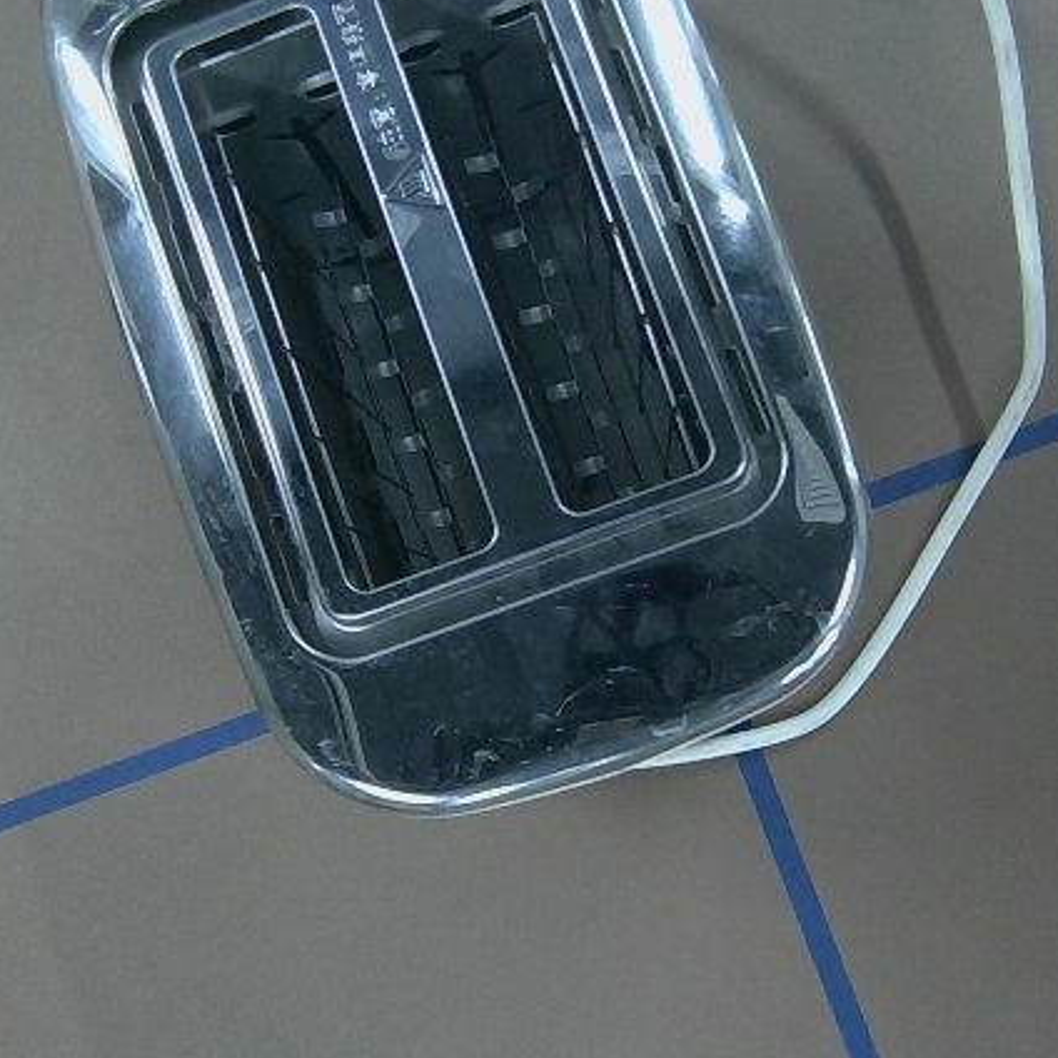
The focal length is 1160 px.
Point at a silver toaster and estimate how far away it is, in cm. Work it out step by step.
Location: (462, 310)
Edge pixels: (158, 424), (774, 227)
Size in the image = √((774 − 158)² + (424 − 227)²) = 647 px
Real size ≈ 15.2 cm
Distance from the camera = focal length × real size ÷ size in the image = 1160 × 15.2 ÷ 647 = 27.3 cm
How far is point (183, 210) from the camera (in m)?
0.285
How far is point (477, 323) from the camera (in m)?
0.271
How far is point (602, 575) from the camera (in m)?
0.262
